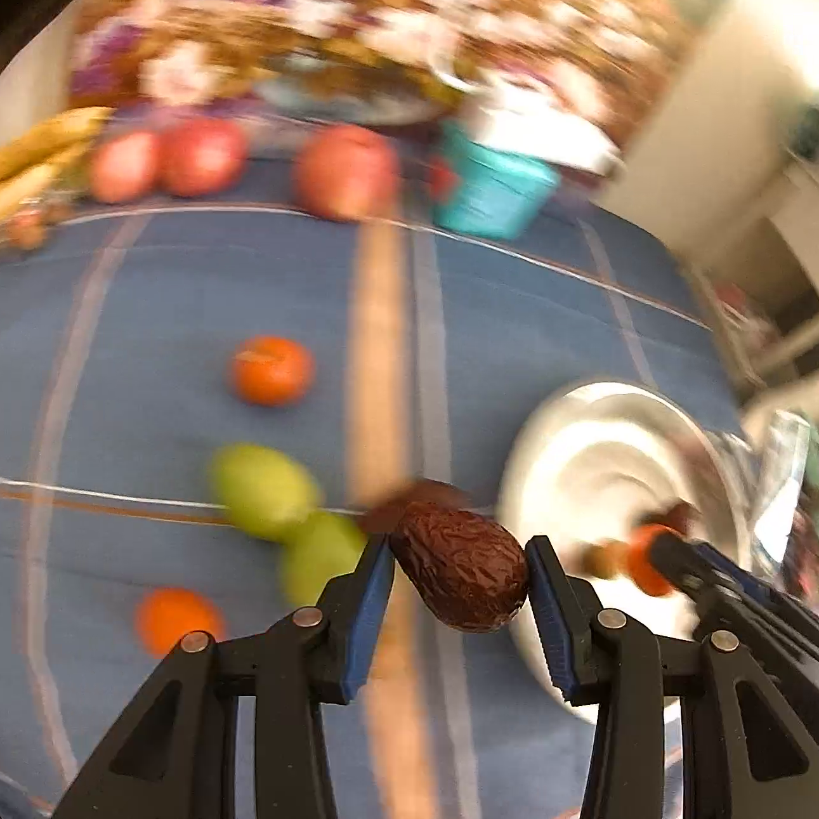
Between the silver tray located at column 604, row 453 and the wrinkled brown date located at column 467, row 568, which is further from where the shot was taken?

The silver tray, I'd say.

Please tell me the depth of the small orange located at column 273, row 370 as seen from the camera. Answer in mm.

It's 179mm away.

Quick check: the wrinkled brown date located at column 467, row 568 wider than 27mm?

Yes.

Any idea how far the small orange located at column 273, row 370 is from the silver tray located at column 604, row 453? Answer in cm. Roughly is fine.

Around 22cm.

